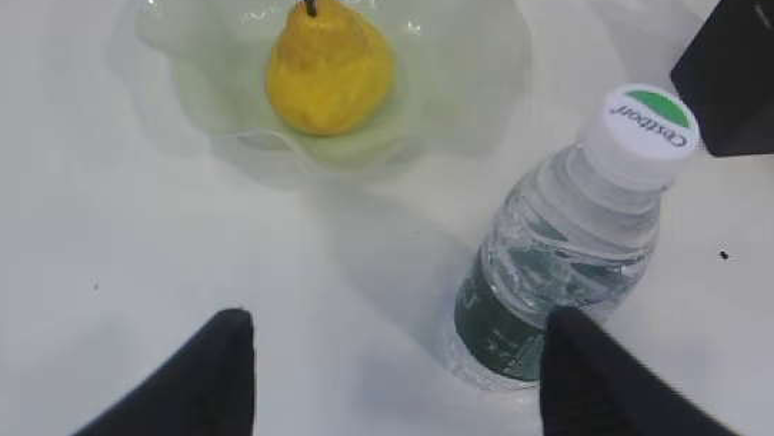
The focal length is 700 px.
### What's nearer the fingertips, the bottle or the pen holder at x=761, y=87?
bottle

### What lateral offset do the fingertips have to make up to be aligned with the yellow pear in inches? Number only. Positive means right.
-1.3

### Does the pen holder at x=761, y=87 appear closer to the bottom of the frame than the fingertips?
No.

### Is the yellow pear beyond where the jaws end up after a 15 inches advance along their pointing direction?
No.

